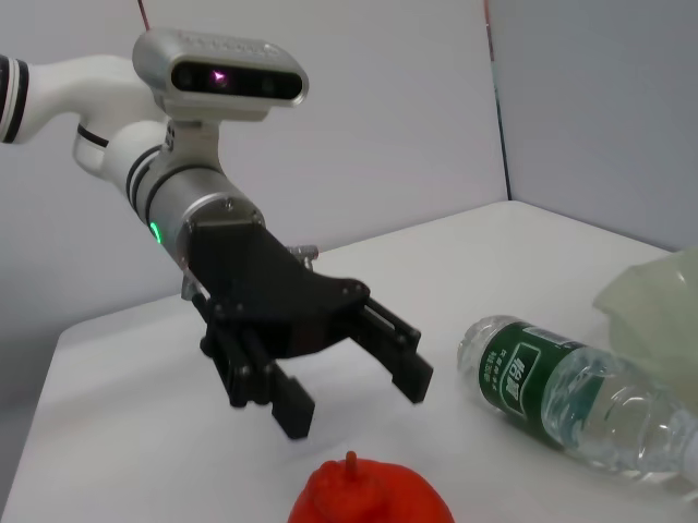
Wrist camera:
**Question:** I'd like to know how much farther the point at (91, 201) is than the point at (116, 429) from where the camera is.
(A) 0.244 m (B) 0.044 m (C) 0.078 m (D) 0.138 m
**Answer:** A

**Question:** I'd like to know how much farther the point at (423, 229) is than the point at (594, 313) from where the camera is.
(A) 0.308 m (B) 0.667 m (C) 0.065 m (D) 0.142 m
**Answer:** A

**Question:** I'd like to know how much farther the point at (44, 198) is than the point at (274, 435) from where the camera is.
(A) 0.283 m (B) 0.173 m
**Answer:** A

